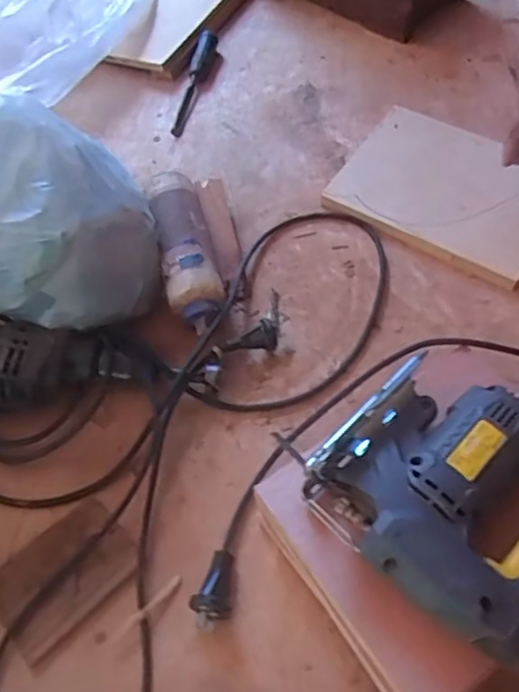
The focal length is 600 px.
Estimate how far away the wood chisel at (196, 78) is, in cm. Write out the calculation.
Opposite edges: (213, 32), (174, 137)
Actual size ≈ 16.2 cm
Size in pixels = √((213 - 174)² + (137 - 32)²) = 112 px
Depth = focal length × actual size / size in pixels = 600 × 16.2 / 112 = 86.8 cm
